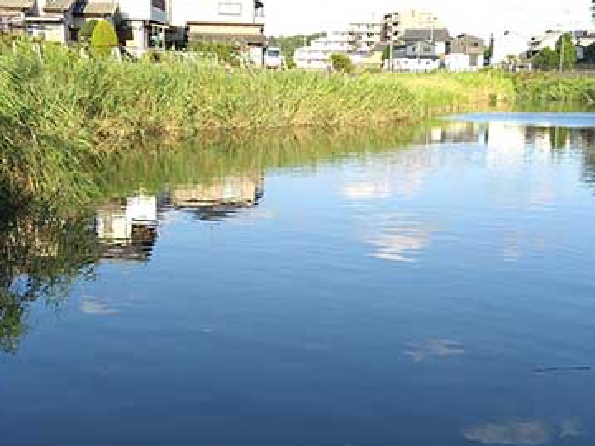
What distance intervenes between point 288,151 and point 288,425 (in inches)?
665

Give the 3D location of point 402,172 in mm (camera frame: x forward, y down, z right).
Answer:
(17910, -1020, 2136)

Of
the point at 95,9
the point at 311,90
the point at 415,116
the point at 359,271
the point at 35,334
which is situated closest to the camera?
the point at 35,334

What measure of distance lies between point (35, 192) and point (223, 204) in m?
2.93

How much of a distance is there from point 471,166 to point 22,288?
43.9ft

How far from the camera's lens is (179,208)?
12.7 meters

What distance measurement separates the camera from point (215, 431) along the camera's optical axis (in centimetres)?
484

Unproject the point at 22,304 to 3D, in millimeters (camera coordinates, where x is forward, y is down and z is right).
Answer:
(7469, 702, -2360)

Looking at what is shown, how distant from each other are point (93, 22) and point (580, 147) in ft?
85.4

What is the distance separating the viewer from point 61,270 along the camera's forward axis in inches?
342

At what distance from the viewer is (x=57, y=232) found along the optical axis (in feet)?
34.5

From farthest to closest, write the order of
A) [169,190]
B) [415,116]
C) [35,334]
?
[415,116], [169,190], [35,334]

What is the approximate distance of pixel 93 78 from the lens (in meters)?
18.4

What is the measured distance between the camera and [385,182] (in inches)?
637

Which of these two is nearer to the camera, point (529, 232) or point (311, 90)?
point (529, 232)

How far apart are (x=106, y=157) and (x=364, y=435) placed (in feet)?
46.4

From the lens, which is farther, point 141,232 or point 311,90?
point 311,90

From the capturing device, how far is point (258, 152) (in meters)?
20.9

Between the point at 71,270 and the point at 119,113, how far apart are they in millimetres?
11190

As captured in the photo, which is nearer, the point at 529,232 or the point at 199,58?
the point at 529,232

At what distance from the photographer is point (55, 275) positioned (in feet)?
27.9

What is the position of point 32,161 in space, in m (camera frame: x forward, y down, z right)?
(11.28, -0.79, -3.41)

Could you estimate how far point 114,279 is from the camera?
8398 mm
